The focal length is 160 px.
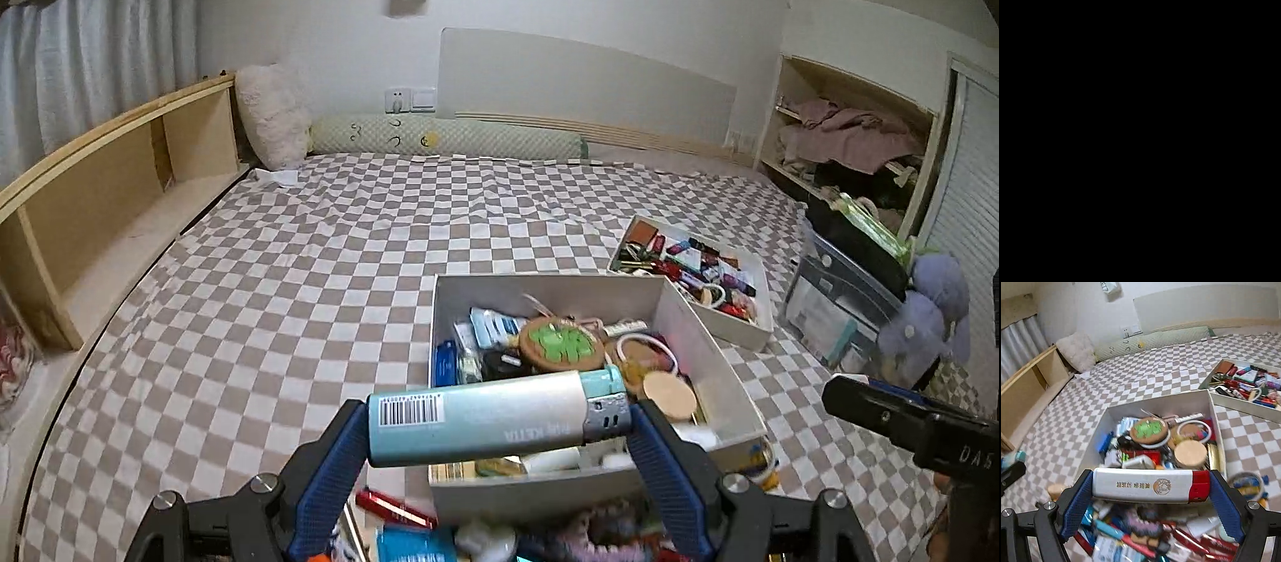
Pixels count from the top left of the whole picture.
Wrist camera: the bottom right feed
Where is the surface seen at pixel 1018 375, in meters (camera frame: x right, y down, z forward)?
(-0.675, -0.260, 0.697)

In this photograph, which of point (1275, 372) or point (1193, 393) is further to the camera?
point (1275, 372)

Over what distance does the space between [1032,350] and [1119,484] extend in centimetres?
144.9

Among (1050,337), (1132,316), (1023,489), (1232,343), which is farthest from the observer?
(1050,337)

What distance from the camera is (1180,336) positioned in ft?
3.326

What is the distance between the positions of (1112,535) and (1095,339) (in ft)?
4.509

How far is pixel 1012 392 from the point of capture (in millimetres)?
859

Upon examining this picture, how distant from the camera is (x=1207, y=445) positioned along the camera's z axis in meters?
0.342

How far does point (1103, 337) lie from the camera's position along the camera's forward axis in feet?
3.986

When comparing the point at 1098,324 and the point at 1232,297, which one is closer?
the point at 1232,297

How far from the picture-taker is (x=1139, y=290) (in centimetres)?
91.7

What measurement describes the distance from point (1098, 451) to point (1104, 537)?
0.221 meters

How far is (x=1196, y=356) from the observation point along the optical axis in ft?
2.696

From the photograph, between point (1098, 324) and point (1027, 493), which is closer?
point (1027, 493)

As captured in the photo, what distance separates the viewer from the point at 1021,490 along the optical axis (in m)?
0.461

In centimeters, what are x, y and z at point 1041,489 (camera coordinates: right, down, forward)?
(-34.1, 22.3, 45.1)

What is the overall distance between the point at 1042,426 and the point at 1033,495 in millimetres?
417

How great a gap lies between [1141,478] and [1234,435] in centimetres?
38.3

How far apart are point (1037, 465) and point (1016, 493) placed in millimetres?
152

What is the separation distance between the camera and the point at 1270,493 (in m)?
0.240

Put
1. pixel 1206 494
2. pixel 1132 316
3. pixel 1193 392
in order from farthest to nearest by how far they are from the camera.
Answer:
pixel 1132 316 > pixel 1193 392 > pixel 1206 494

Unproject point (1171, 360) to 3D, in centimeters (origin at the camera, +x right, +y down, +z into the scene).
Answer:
(16.6, -34.8, 86.8)

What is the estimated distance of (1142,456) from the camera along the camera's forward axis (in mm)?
301
